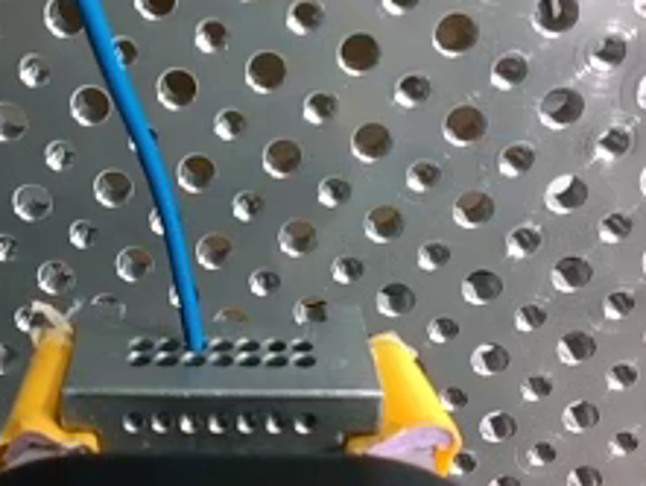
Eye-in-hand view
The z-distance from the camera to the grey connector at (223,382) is 132 mm.
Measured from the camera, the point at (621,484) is 239 mm away.
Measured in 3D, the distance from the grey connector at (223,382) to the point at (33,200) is 95 mm.
